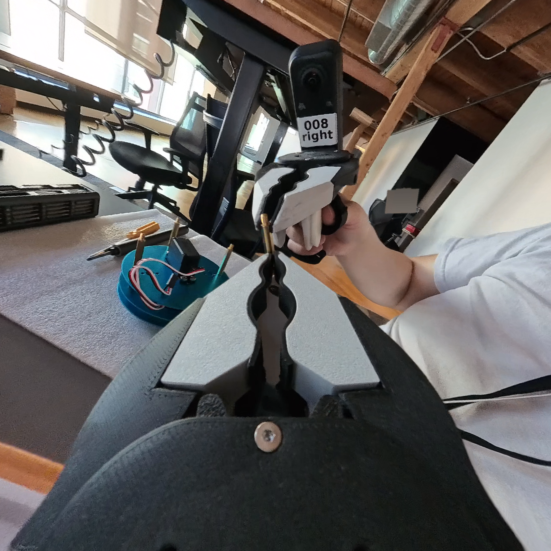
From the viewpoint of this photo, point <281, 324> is 35 centimeters away.
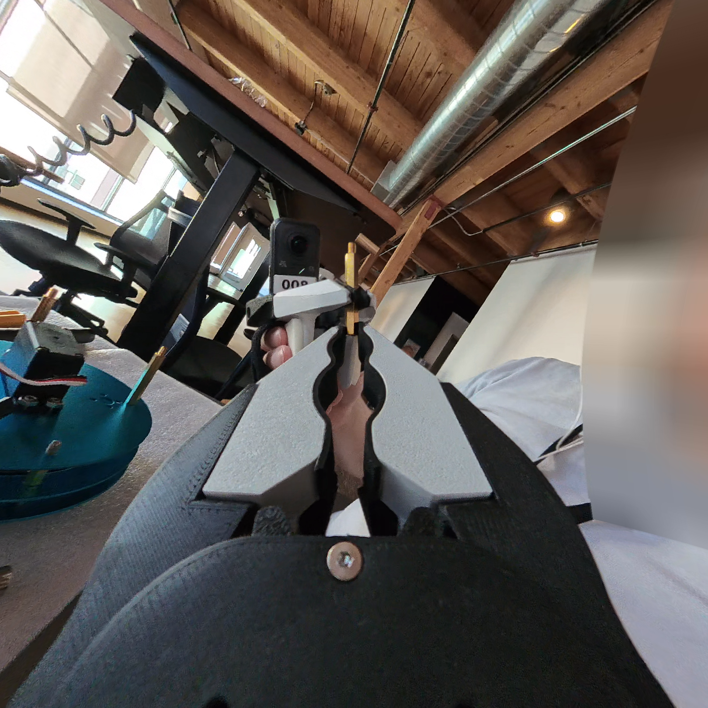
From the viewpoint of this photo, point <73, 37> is 315 centimeters away.
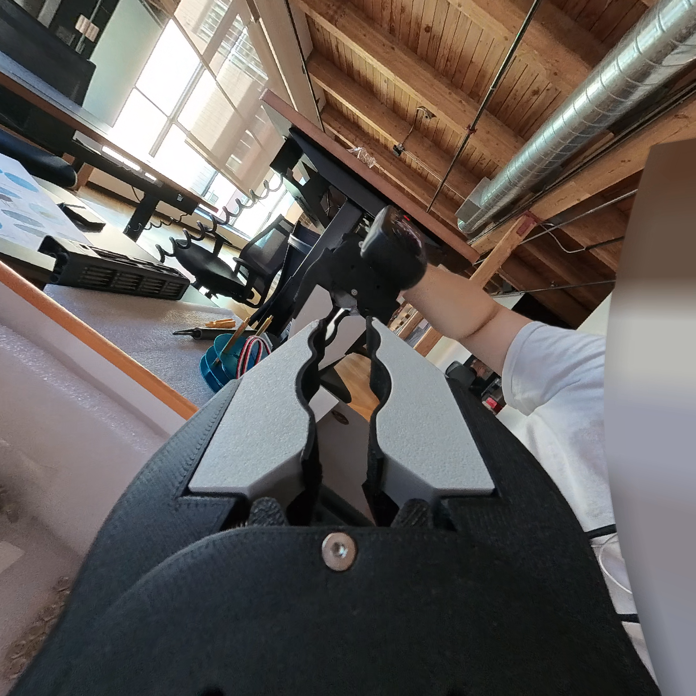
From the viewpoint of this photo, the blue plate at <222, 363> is 30 centimeters away.
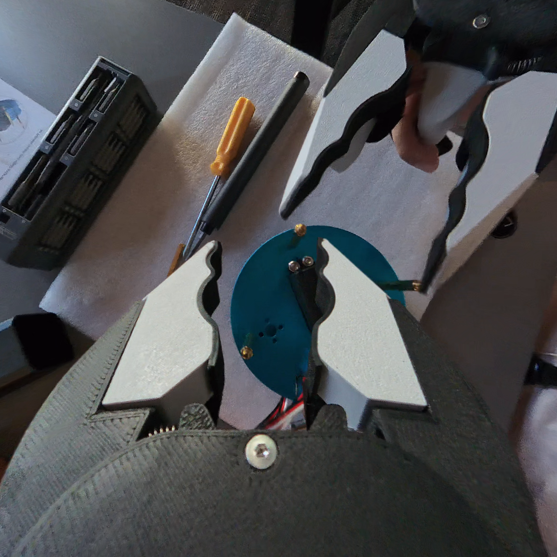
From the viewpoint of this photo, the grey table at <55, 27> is 23 centimeters away.
